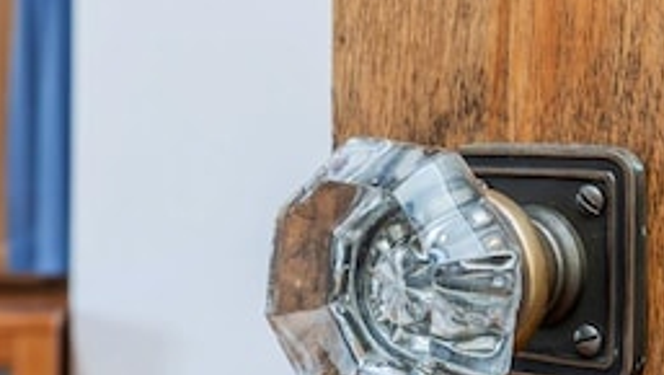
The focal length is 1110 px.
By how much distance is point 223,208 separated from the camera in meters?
1.97

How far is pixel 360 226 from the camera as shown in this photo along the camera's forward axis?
0.26m

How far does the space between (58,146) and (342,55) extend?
1881 millimetres

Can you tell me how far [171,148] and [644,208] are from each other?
176cm

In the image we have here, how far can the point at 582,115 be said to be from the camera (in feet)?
0.88

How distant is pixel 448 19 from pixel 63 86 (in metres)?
1.93

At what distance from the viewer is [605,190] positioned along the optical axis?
26cm

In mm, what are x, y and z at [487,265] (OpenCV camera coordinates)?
(35, 17, 247)

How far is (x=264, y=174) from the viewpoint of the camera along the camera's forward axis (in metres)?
1.98

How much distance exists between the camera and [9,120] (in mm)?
2221

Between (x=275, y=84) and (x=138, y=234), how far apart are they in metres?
0.35

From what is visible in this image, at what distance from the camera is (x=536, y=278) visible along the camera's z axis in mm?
250

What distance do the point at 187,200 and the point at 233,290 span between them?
0.57ft

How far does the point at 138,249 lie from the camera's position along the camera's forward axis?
6.45 feet

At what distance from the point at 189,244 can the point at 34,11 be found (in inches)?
22.6

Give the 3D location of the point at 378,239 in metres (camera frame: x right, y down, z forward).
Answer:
(0.01, 0.01, 0.26)

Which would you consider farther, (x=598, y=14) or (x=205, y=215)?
(x=205, y=215)

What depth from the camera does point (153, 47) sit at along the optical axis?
1.99 meters

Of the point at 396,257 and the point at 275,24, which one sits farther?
the point at 275,24

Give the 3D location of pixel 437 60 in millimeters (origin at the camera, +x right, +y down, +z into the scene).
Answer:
(28, -33, 299)

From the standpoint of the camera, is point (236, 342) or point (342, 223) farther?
point (236, 342)
